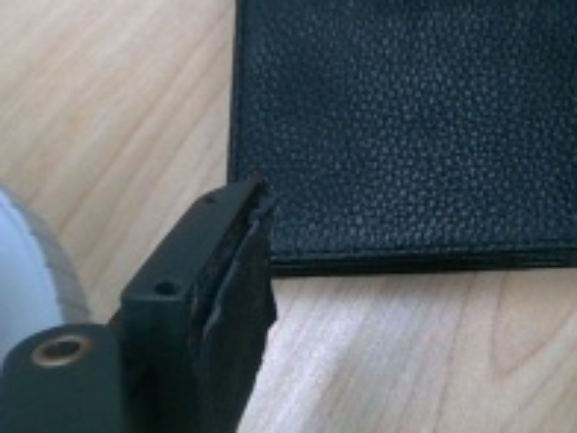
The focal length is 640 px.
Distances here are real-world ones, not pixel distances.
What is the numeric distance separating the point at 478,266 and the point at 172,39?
117mm

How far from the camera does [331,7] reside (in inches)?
7.01

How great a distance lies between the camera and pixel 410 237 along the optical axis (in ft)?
0.500

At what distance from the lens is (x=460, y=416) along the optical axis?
0.149 meters

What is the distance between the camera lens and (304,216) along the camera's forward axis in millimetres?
158

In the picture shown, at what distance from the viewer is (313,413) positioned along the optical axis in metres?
0.155

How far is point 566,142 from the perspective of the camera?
0.510 feet

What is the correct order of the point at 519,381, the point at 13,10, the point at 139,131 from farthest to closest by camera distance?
the point at 13,10 > the point at 139,131 > the point at 519,381

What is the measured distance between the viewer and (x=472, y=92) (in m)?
0.164

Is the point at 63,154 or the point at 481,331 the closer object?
the point at 481,331

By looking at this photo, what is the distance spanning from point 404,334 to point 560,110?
0.071m

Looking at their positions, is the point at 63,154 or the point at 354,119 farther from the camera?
the point at 63,154

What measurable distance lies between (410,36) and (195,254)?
0.377 feet

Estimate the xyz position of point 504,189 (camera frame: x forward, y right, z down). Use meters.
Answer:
(0.154, 0.054, -0.007)

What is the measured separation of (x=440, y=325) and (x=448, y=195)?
0.106ft

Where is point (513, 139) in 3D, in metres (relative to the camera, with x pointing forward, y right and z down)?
(0.157, 0.058, -0.020)

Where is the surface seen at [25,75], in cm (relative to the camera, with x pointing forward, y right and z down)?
(20.6, -8.0, -4.3)

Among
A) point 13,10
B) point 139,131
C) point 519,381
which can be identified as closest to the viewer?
point 519,381

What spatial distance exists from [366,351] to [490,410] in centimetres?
3.3

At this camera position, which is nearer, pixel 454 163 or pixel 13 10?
pixel 454 163

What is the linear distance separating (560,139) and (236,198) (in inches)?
3.92

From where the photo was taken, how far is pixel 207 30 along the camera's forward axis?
0.663 feet

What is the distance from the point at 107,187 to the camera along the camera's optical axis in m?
0.187
